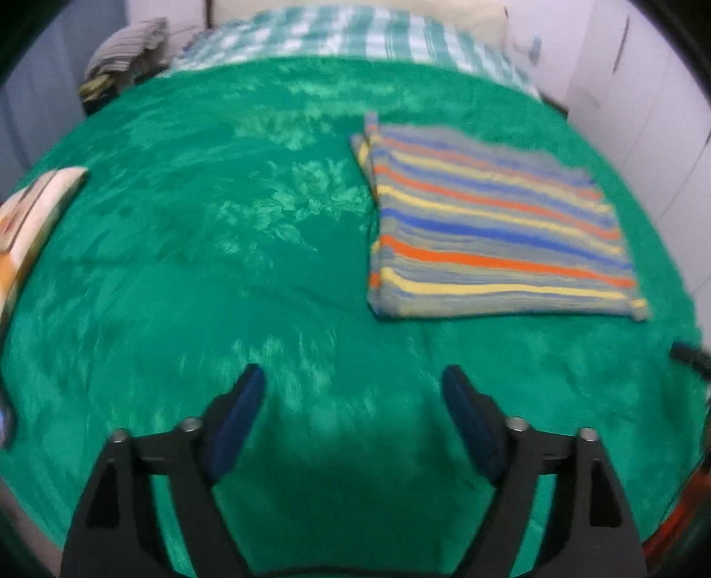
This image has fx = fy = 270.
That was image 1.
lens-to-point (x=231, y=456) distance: 72mm
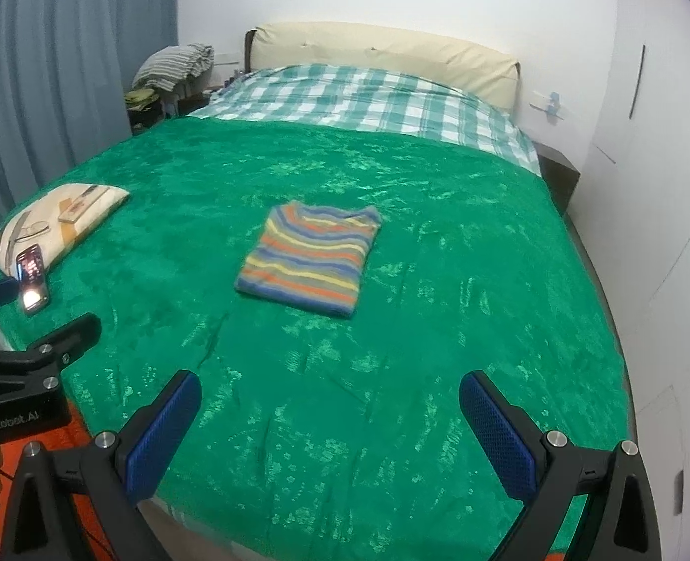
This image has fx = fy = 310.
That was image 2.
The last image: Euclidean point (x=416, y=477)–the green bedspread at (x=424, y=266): 351mm
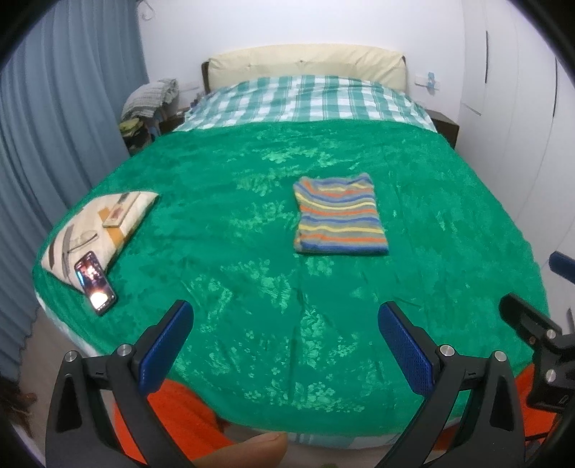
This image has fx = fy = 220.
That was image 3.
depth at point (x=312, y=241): 431mm
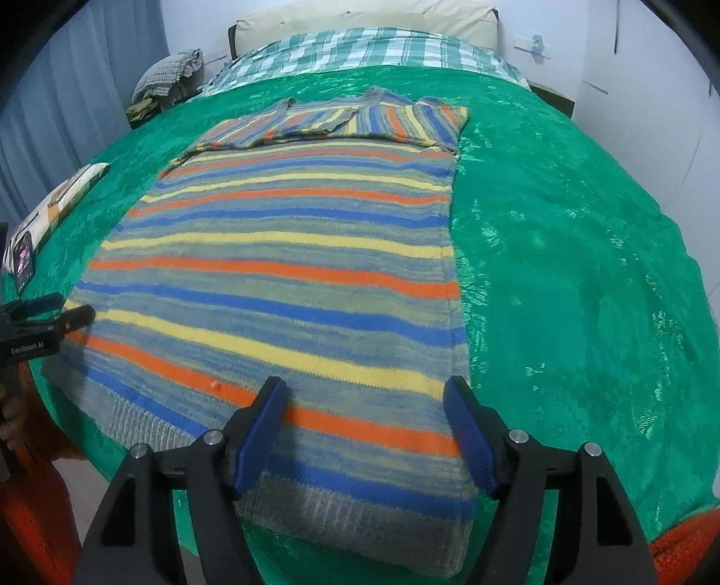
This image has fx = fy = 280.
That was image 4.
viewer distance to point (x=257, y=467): 73mm
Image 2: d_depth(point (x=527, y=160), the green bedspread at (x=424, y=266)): 605mm
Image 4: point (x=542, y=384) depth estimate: 116mm
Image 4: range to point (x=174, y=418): 115mm
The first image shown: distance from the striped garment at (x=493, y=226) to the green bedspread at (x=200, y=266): 245mm
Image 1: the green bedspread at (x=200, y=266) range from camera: 182mm
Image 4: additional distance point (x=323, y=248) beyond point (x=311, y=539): 89mm
